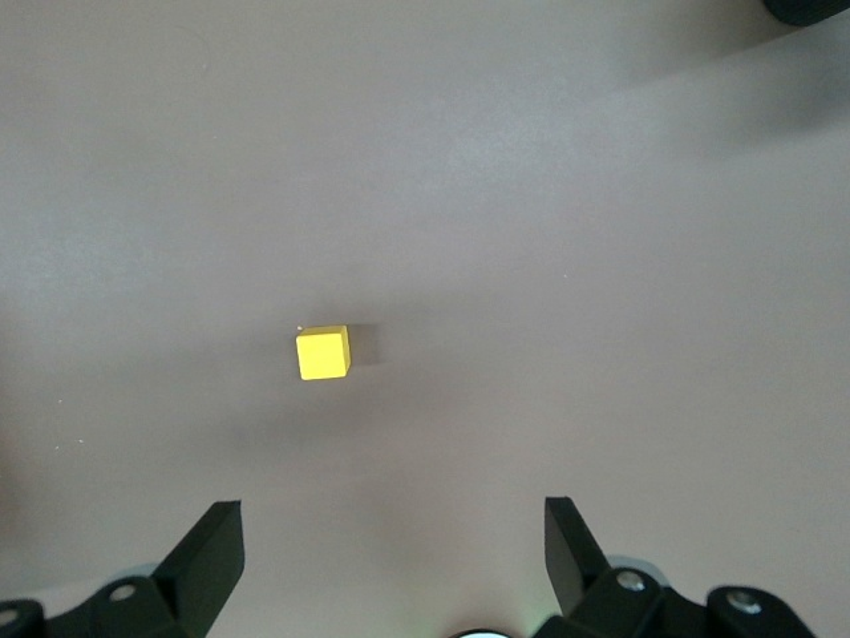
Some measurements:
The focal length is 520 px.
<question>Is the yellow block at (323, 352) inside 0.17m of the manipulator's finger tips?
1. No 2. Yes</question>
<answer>1</answer>
